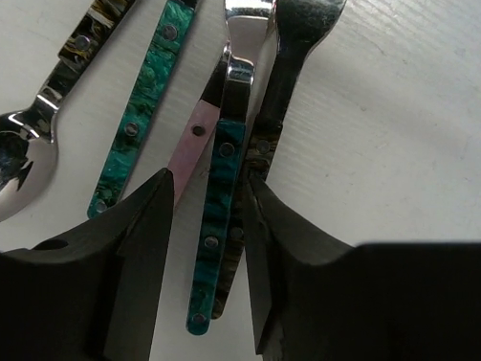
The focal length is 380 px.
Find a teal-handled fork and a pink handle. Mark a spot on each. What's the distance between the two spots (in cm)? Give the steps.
Teal-handled fork: pixel (218, 189), depth: about 16.4 cm
Pink handle: pixel (194, 140), depth: about 16.5 cm
Difference across the image: about 2.4 cm
Depth difference = 16.5 - 16.4 = 0.1 cm
Distance = sqrt(difference across the image^2 + depth difference^2) = sqrt(2.4^2 + 0.1^2) = 2.4 cm
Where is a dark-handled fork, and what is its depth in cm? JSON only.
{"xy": [299, 16], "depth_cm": 13.7}
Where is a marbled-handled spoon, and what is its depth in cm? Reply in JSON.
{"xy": [98, 26], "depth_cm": 14.9}
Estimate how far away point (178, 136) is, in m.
0.174
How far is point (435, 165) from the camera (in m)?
0.168
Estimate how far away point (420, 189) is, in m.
0.172
